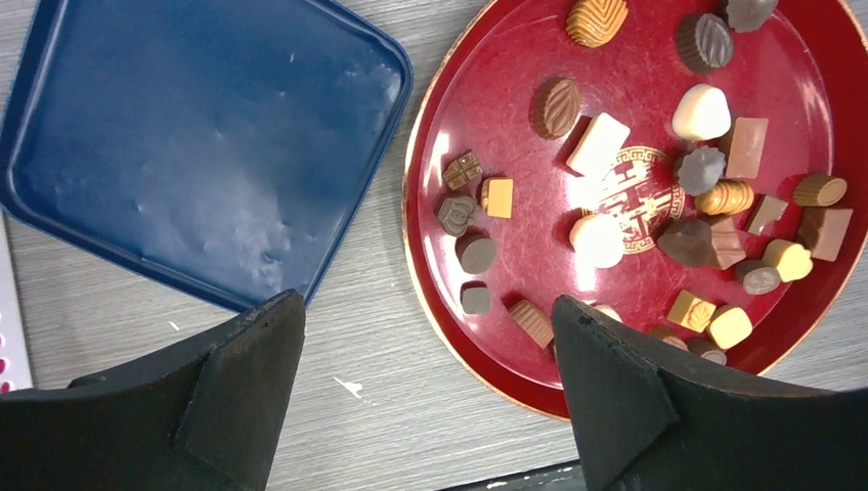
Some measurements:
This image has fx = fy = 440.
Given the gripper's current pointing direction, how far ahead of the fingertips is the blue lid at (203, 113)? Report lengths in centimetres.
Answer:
Looks like 14 cm.
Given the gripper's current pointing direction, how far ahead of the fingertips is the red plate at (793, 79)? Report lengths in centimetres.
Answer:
Looks like 18 cm.
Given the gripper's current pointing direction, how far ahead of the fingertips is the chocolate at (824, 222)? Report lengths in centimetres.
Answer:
Looks like 11 cm.
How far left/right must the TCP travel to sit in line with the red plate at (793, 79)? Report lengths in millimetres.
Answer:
Something like 231 mm right.
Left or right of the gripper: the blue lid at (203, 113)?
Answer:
Left.
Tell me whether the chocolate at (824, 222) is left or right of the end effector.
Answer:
Right!
